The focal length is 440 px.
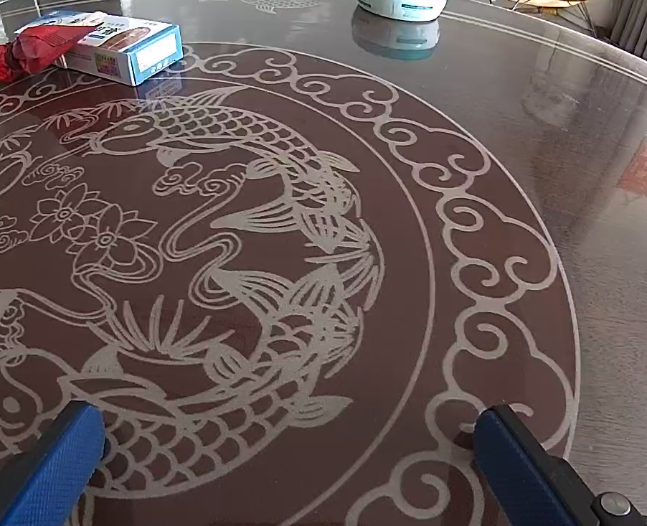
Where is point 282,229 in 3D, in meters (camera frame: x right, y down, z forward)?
(-0.015, -0.012, 0.159)

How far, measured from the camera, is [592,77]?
11.35 inches

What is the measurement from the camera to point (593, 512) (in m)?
0.064

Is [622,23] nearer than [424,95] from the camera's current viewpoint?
No

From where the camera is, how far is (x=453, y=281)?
0.150 meters

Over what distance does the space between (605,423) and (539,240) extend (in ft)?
0.258

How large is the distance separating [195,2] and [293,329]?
1.055 feet

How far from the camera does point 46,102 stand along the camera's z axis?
0.697 feet

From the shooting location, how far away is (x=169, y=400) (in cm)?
11.6

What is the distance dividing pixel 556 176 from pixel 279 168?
13.7cm

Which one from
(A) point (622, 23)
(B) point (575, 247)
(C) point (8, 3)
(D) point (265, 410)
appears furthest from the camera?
(A) point (622, 23)

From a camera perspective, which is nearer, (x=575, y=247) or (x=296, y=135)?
(x=575, y=247)

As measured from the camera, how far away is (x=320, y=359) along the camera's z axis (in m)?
0.128

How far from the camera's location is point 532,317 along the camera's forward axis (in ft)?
0.471

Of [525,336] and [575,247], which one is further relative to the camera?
[575,247]

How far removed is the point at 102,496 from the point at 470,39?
1.165 ft

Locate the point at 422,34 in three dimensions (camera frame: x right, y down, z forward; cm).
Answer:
(7.7, -17.0, 29.0)

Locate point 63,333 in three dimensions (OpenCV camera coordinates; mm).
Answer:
(-85, 23, 125)

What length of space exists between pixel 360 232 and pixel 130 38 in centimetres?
17.8

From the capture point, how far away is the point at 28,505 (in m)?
0.062

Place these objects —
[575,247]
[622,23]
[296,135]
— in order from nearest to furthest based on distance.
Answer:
[575,247] → [296,135] → [622,23]

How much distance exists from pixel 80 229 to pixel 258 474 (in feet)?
0.376

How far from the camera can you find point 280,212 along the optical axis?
16.4 centimetres
